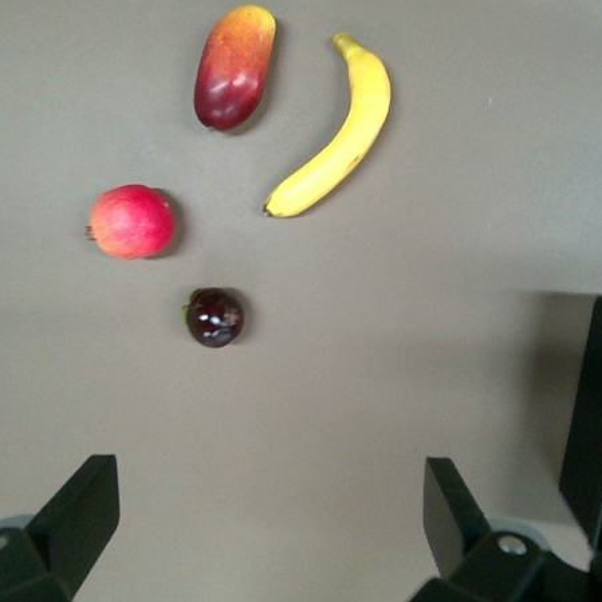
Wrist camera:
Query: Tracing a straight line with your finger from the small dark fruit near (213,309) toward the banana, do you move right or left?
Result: right
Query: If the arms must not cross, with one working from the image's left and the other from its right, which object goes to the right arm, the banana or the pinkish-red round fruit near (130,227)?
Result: the banana
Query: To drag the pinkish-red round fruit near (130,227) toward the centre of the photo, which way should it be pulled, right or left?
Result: right
